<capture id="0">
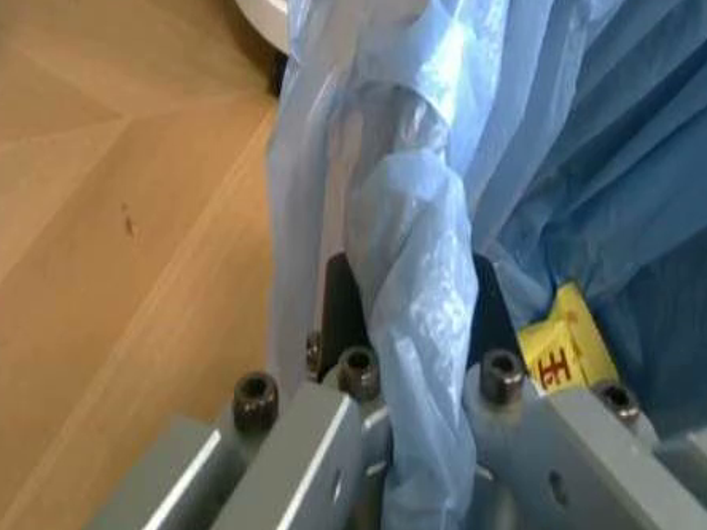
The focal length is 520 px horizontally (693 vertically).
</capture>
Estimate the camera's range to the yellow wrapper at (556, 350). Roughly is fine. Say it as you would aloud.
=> Two hundred seventy-five millimetres
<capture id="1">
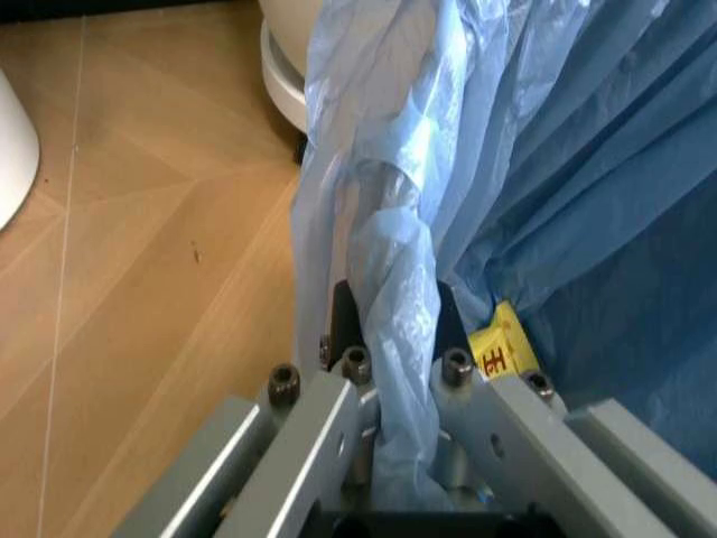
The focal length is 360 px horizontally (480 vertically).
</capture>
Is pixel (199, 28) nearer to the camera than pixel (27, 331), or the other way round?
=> Pixel (27, 331)
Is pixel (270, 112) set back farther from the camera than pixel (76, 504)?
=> Yes
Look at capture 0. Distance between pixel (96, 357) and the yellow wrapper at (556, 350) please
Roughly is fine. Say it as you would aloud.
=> Four hundred thirty-six millimetres
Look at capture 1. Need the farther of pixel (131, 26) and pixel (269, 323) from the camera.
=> Pixel (131, 26)
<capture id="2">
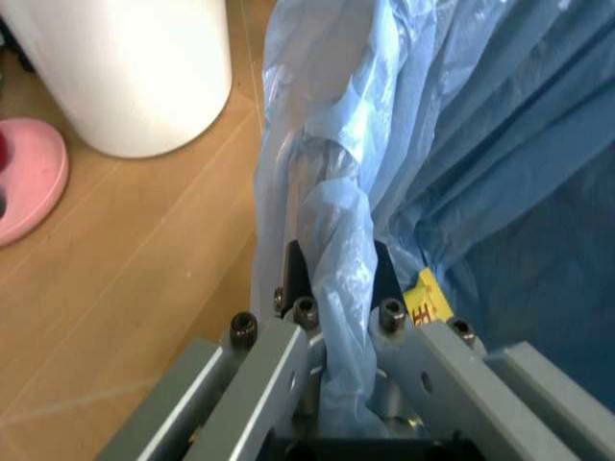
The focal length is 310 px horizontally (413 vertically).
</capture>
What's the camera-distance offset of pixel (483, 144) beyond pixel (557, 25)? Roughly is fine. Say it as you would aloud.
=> Fifty-three millimetres
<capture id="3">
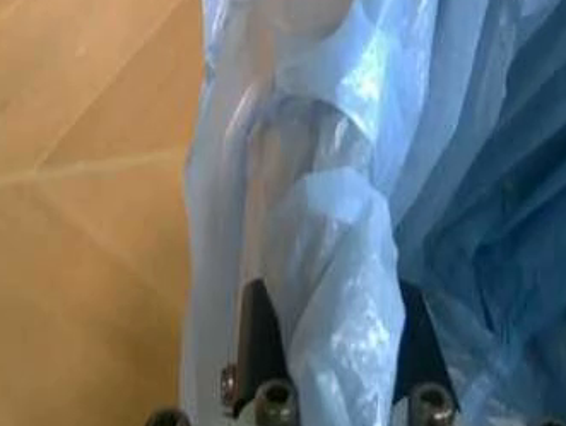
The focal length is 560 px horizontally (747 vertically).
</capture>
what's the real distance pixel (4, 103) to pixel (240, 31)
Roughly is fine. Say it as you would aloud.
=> Five hundred twenty-six millimetres
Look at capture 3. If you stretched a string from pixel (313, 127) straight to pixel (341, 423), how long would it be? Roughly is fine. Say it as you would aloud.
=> Thirty-eight millimetres
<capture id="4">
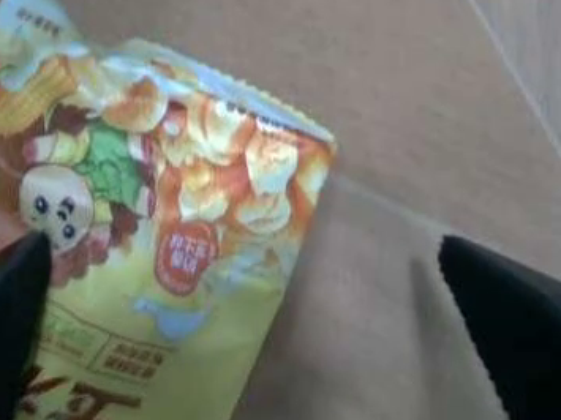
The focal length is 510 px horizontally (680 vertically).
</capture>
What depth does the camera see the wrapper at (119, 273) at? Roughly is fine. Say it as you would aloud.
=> One hundred seventeen millimetres
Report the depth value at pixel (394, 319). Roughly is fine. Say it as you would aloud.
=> One hundred fifty-eight millimetres
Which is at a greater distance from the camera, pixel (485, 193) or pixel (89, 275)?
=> Pixel (485, 193)
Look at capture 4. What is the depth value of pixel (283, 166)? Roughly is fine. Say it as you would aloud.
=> One hundred twenty-eight millimetres
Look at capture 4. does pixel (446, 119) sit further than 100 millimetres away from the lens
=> Yes
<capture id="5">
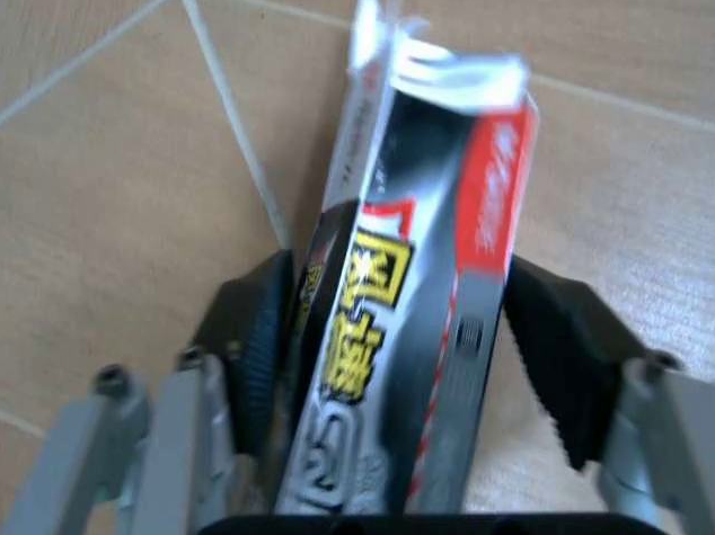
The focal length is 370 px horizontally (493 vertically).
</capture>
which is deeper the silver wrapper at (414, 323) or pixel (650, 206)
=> Pixel (650, 206)
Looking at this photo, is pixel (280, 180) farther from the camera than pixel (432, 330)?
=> Yes
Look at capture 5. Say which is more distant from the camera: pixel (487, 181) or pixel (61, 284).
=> Pixel (61, 284)
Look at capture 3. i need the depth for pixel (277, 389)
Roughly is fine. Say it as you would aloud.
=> Ninety millimetres
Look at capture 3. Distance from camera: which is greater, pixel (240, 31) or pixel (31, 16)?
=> Pixel (31, 16)
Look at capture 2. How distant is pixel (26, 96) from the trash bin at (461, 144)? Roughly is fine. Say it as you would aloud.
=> Eight hundred fifty millimetres
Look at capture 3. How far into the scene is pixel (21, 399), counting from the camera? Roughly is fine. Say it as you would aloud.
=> Four hundred fifty-three millimetres
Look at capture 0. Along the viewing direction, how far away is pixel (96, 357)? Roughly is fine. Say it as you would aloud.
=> Five hundred sixteen millimetres
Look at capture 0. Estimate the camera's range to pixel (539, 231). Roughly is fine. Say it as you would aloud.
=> Two hundred seventy-five millimetres
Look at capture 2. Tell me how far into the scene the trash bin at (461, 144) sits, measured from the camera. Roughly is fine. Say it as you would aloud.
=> Two hundred eleven millimetres
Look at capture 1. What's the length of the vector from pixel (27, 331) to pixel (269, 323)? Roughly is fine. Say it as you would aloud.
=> Three hundred thirty millimetres
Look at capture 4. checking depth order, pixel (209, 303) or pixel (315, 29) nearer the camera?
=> Pixel (209, 303)
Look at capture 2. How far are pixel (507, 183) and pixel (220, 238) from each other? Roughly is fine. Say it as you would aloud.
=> Four hundred fifty-two millimetres
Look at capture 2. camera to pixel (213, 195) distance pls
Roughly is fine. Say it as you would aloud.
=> Five hundred ninety-five millimetres
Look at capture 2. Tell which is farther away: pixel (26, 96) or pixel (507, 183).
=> Pixel (26, 96)
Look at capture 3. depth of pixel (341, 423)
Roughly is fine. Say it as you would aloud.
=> Eighty-five millimetres
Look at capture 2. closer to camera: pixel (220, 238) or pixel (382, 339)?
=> Pixel (382, 339)
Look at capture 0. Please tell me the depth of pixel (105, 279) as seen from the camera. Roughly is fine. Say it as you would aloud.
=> Five hundred fifty-one millimetres
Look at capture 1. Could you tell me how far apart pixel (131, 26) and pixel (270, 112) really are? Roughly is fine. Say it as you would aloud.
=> Three hundred eighty-six millimetres
